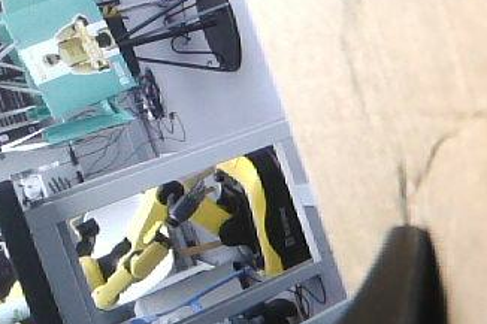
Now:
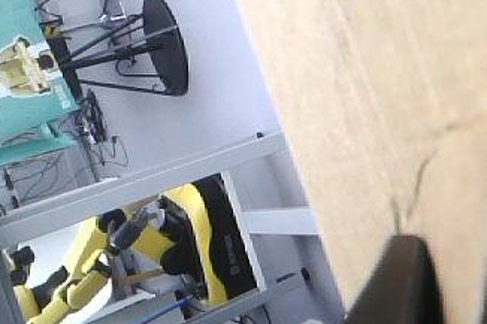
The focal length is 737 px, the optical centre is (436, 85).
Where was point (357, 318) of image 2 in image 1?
on the gripper
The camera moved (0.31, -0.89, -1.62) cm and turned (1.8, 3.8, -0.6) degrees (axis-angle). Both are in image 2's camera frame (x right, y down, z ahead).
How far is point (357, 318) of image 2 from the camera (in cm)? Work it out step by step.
Same point in image 1: it moves with the camera, so can't triangulate
Depth ≈ 8.7 cm
